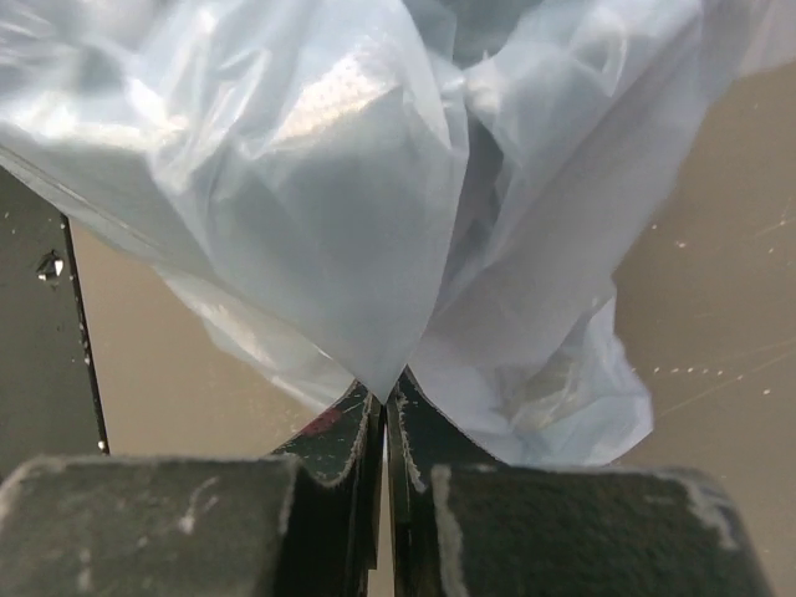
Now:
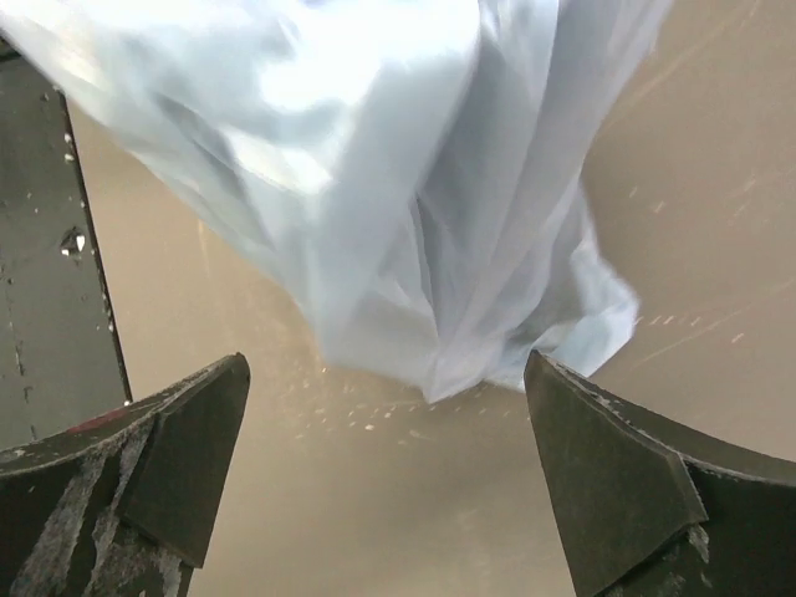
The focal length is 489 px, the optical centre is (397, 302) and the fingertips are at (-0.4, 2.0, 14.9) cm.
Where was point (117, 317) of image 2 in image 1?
[94, 350]
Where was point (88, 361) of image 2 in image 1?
[61, 396]
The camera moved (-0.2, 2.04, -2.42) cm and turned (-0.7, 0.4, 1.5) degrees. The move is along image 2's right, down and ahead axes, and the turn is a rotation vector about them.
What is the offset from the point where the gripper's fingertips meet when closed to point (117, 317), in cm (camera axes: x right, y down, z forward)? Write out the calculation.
In image 1: (94, 350)
Lens distortion: small
Without the rotation = (94, 350) rotated by (0.7, -0.4, -1.5) degrees = (91, 352)
Disparity in y = 352 - 317 = 35 px
Pixels from centre = 352 - 302 = 50 px
Depth = (focal length * move down - pixels from centre * move ahead) / disparity = (489 * 2.04 - 50 * (-2.42)) / 35 = (997.56 - (-121)) / 35 = 1118.56 / 35 = 32.0 cm
Right of the camera: about -18.6 cm
Down from the camera: about 1.0 cm
Offset = (right, down, depth) - fingertips = (-18.6, 1.0, 32.0) - (-0.4, 2.0, 14.9) = (-18.2, -1.0, 17.1) cm
Between the fingers? no
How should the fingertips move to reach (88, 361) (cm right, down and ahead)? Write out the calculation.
In image 1: (61, 396)
Lens distortion: small
Without the rotation = (61, 396) rotated by (0.7, -0.4, -1.5) degrees = (59, 399)
Disparity in y = 399 - 361 = 38 px
Pixels from centre = 399 - 302 = 97 px
Depth = (focal length * move down - pixels from centre * move ahead) / disparity = (489 * 2.04 - 97 * (-2.42)) / 38 = (997.56 - (-234.74)) / 38 = 1232.3 / 38 = 32.4 cm
Right of the camera: about -20.7 cm
Down from the camera: about 3.9 cm
Offset = (right, down, depth) - fingertips = (-20.7, 3.9, 32.4) - (-0.4, 2.0, 14.9) = (-20.3, 1.9, 17.5) cm
Between the fingers? no
